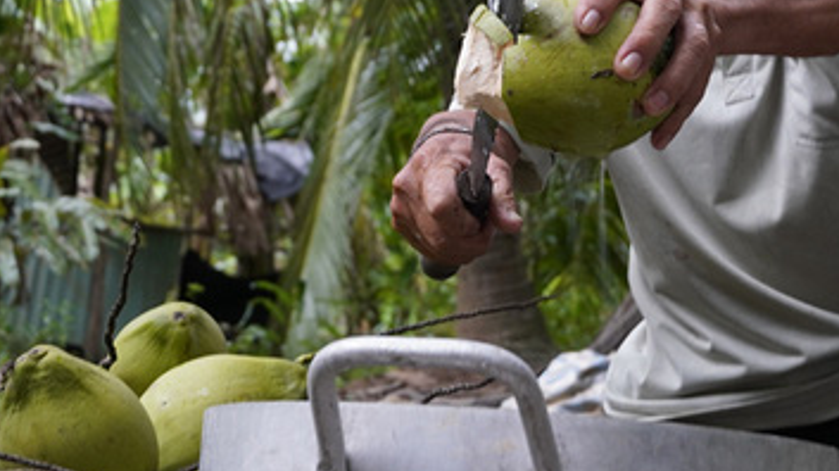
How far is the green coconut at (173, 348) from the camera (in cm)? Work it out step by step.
Edges: (109, 371), (216, 320)
Physical size ≈ 13.2 cm
Size in pixels = √((216 - 109)² + (371 - 320)²) = 119 px
Focal length ≈ 1530 px
Depth = focal length · physical size / size in pixels = 1530 · 13.2 / 119 = 169.7 cm
